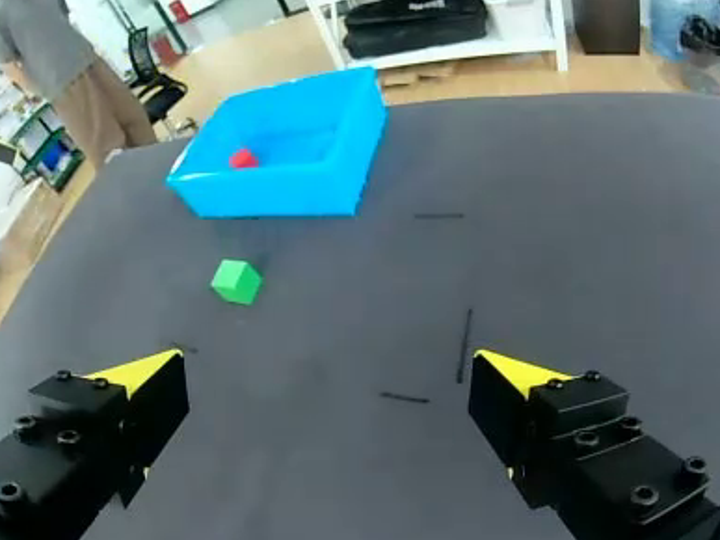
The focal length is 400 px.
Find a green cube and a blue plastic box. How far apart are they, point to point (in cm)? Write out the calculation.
Green cube: pixel (237, 282), depth ~ 34.7 cm
Blue plastic box: pixel (315, 127), depth ~ 50.7 cm
Difference in the image plane ~ 18.8 cm
Depth difference = 50.7 - 34.7 = 16.0 cm
Straight-line distance = sqrt(difference in the image plane**2 + depth difference**2) = sqrt(18.8**2 + 16.0**2) = 24.7 cm
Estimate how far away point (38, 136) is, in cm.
289.5
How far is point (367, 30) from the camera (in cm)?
177.4
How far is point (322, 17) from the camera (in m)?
1.707
